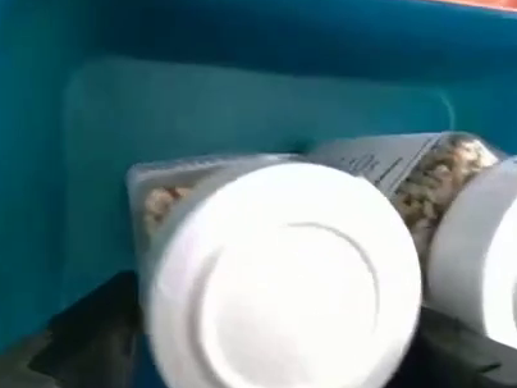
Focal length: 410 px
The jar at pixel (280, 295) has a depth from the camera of 0.062 m.
